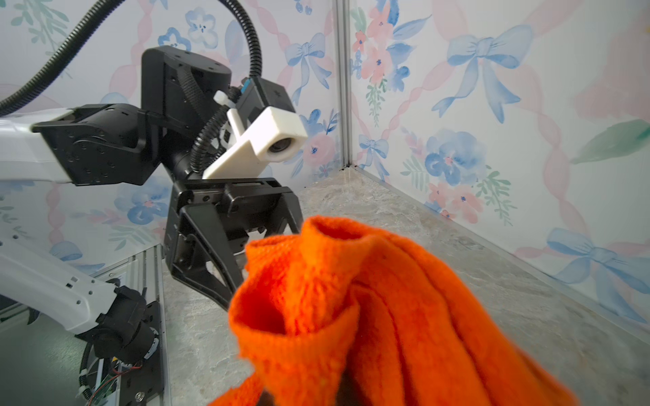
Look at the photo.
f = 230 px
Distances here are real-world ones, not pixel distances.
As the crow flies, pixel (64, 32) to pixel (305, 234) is 0.653m.
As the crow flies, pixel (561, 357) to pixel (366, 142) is 0.664m.
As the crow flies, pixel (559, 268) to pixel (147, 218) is 0.991m.
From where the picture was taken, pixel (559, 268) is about 0.462m away.
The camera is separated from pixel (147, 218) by 0.645m.
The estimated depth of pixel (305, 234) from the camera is 0.064m.
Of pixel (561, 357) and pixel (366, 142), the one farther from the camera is pixel (366, 142).
